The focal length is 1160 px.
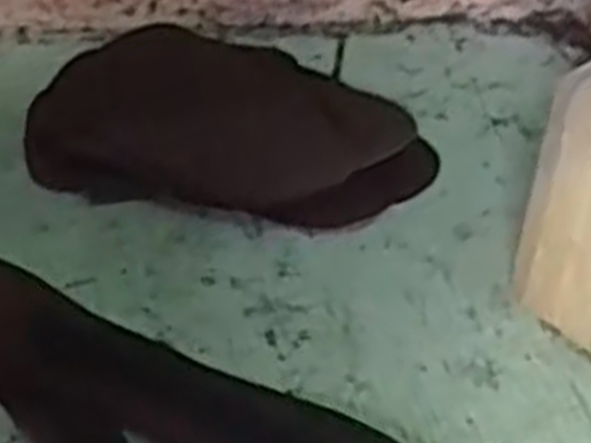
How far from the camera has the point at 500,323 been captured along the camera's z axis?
1.692 ft

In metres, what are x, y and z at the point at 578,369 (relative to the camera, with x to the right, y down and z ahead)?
(0.120, 0.063, 0.498)

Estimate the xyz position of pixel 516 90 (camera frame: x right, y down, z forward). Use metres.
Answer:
(0.126, -0.075, 0.678)

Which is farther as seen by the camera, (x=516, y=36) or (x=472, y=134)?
(x=516, y=36)

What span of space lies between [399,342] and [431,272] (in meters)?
0.054

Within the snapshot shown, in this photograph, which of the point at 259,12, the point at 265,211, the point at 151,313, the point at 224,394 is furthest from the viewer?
the point at 259,12

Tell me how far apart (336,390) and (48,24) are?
0.323 m

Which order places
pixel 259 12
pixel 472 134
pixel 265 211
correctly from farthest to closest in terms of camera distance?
pixel 259 12
pixel 472 134
pixel 265 211

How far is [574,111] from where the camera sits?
46.6 centimetres

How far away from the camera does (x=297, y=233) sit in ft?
1.797

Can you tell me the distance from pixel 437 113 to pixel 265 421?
0.266 metres

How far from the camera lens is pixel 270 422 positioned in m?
0.438

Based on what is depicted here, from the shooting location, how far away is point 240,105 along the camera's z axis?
2.003 ft

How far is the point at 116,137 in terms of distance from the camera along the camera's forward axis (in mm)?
573

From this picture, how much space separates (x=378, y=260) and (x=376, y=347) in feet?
0.198

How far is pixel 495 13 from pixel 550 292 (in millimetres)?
283

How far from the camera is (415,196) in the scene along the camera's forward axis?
1.899 ft

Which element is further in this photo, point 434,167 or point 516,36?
point 516,36

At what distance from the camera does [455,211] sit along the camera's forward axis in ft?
1.897

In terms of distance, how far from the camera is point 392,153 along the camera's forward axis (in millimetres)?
579

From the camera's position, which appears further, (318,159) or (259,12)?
(259,12)

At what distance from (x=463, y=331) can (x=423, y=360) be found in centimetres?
2.9

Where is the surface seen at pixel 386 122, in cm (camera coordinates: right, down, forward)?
(4.7, -5.1, 61.3)
